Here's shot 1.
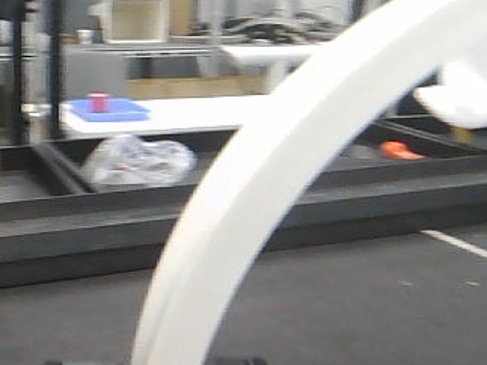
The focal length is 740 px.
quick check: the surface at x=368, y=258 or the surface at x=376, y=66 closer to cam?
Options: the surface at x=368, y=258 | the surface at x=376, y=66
the surface at x=376, y=66

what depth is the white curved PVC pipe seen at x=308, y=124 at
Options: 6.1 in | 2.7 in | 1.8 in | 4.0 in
4.0 in

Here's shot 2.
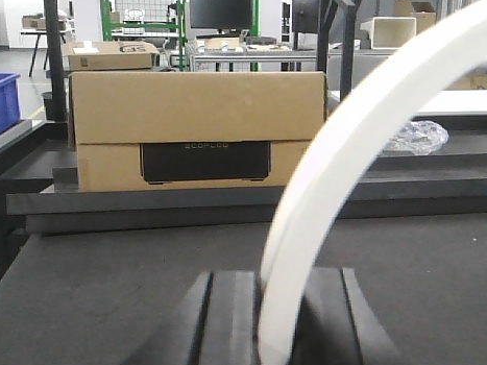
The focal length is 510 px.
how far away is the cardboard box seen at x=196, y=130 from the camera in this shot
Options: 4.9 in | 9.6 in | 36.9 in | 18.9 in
36.9 in

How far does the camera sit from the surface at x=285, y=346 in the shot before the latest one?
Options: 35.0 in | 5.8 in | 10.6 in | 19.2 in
35.0 in

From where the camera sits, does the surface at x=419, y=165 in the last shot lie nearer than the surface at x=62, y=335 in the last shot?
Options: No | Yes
No

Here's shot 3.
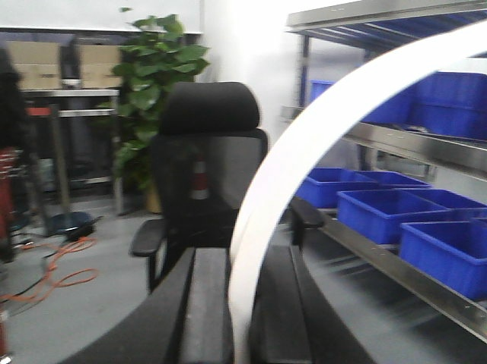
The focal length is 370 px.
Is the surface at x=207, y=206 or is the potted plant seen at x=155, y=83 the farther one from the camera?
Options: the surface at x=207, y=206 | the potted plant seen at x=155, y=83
the potted plant seen at x=155, y=83

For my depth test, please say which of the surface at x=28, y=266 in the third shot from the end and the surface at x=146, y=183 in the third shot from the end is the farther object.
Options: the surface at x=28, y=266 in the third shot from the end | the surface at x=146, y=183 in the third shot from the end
the surface at x=146, y=183 in the third shot from the end

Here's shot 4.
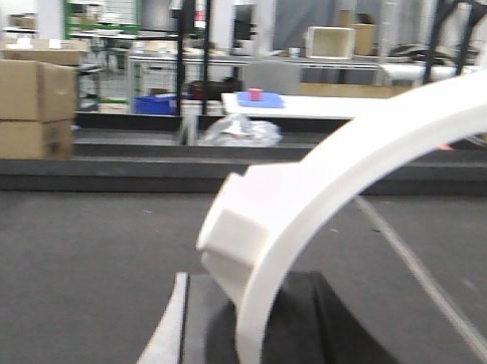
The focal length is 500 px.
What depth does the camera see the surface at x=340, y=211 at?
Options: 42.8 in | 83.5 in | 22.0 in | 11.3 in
42.8 in

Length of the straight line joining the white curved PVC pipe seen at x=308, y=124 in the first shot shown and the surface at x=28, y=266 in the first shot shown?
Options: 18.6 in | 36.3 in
36.3 in

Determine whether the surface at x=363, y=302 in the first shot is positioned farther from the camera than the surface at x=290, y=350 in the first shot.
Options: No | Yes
Yes

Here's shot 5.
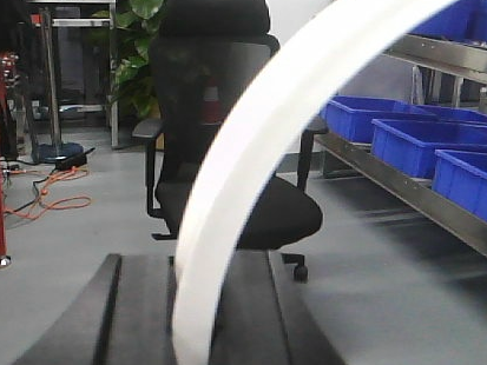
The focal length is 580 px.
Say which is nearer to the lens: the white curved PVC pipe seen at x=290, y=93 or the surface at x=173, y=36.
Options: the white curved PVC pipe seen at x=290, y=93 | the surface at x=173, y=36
the white curved PVC pipe seen at x=290, y=93

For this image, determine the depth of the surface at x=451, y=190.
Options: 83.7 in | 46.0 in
83.7 in

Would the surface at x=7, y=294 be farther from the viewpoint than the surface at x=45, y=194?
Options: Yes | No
No

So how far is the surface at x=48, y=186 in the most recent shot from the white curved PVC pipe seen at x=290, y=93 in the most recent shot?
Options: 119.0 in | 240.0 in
119.0 in

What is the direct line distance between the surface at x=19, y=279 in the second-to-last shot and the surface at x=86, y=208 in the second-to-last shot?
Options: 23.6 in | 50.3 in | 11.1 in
11.1 in

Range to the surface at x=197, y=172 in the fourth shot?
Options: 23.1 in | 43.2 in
43.2 in

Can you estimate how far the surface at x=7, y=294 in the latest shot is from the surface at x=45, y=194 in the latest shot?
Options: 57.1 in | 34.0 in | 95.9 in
34.0 in

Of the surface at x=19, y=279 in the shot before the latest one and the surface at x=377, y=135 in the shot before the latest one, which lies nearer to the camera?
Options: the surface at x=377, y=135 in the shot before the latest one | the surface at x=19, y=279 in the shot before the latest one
the surface at x=377, y=135 in the shot before the latest one

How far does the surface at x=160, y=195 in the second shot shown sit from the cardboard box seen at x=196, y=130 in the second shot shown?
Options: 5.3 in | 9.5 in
5.3 in

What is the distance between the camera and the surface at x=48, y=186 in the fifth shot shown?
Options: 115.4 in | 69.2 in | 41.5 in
115.4 in

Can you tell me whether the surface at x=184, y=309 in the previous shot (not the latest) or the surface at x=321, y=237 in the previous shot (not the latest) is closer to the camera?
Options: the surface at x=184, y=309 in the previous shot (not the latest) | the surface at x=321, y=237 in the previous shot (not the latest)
the surface at x=184, y=309 in the previous shot (not the latest)

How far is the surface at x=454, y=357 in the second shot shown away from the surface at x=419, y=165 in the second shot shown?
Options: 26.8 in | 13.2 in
26.8 in

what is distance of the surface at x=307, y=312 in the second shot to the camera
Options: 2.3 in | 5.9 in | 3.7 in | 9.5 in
3.7 in

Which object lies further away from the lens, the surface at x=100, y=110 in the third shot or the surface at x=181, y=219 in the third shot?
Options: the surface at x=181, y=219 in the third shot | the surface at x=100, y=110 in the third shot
the surface at x=100, y=110 in the third shot

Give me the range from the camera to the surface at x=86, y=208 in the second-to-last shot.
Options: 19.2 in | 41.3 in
41.3 in

